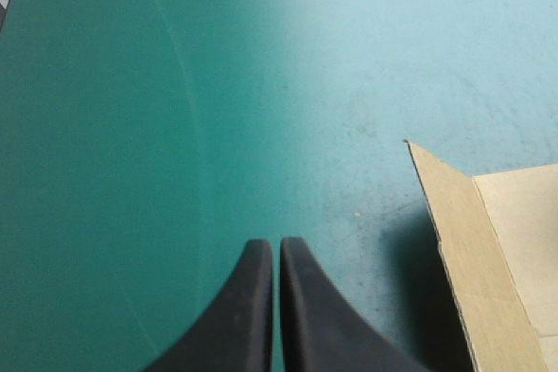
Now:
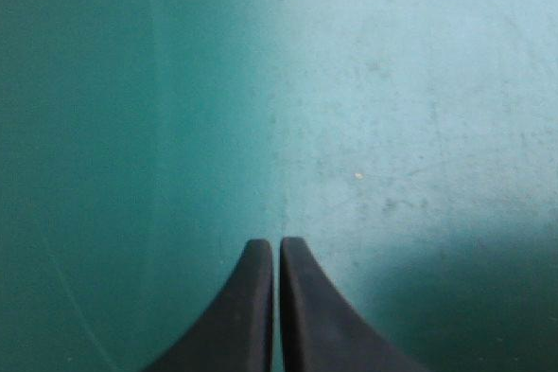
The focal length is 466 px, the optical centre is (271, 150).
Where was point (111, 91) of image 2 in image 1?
[164, 169]
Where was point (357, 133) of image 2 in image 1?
[353, 181]
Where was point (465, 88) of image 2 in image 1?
[437, 138]
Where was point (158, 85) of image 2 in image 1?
[198, 161]
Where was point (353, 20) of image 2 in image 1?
[343, 96]
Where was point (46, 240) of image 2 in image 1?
[123, 284]
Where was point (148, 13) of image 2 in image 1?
[187, 109]
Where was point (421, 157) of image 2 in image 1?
[406, 195]
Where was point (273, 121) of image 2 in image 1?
[287, 178]
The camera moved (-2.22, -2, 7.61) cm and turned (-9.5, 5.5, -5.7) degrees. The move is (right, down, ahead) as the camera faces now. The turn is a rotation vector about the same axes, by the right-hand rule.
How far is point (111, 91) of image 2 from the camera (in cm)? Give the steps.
In image 1: (164, 169)
Lens distortion: small
Without the rotation = (164, 169) rotated by (9.5, -5.5, 5.7) degrees = (117, 77)
Shift in y = 77 − 91 = -14 px
Pixels from centre = 77 − 150 = -73 px
Depth = (focal length × move down − pixels from centre × move ahead) ÷ shift = (466 × (-2) − (-73) × 7.61) ÷ (-14) = (-932 − (-555.53)) ÷ (-14) = -376.47 ÷ (-14) = 26.9 cm
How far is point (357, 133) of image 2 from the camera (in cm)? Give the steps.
In image 1: (353, 181)
Lens distortion: small
Without the rotation = (353, 181) rotated by (9.5, -5.5, 5.7) degrees = (308, 109)
Shift in x = 308 − 357 = -49 px
Pixels from centre = 308 − 271 = 37 px
Depth = (focal length × move right − pixels from centre × move ahead) ÷ shift = (466 × (-2.22) − 37 × 7.61) ÷ (-49) = (-1034.52 − 281.57) ÷ (-49) = -1316.09 ÷ (-49) = 26.9 cm
